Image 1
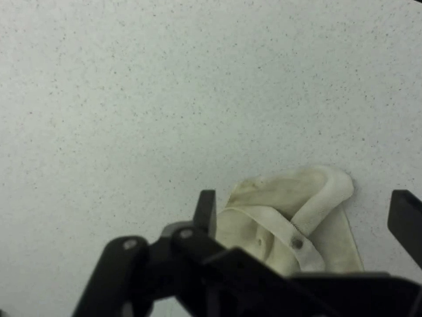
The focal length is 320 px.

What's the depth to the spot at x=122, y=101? The camera sees the spot at x=122, y=101 at a depth of 15.2 in.
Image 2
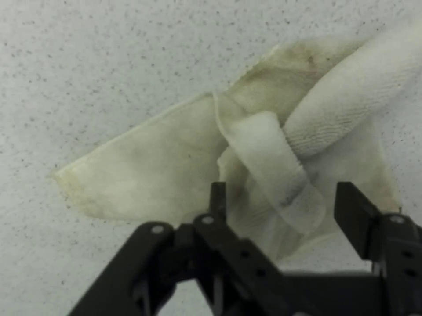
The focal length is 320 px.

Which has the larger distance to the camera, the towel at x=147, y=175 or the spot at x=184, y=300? Checking the towel at x=147, y=175 against the spot at x=184, y=300, the farther from the camera turns out to be the spot at x=184, y=300.
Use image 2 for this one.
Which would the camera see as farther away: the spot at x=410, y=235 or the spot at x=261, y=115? Of the pair the spot at x=410, y=235 and the spot at x=261, y=115, the one farther out is the spot at x=261, y=115.
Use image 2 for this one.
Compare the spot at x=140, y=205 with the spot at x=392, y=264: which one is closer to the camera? Between the spot at x=140, y=205 and the spot at x=392, y=264, the one that comes first in depth is the spot at x=392, y=264.
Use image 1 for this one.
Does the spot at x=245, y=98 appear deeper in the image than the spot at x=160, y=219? no
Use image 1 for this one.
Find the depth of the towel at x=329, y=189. The range from the camera to the towel at x=329, y=189 is 14.6 in.
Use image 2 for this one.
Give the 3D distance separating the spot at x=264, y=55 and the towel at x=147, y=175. The vector from the spot at x=264, y=55 to the towel at x=147, y=175 has a length of 4.3 in.
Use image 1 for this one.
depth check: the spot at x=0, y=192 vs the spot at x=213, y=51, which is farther Comparing how far the spot at x=0, y=192 and the spot at x=213, y=51 are from the camera, the farther is the spot at x=0, y=192.
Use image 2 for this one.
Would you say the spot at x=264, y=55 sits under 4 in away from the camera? no
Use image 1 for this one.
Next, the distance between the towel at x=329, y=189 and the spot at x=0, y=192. The Euclidean distance from the towel at x=329, y=189 to the spot at x=0, y=192 measures 16.6 in.
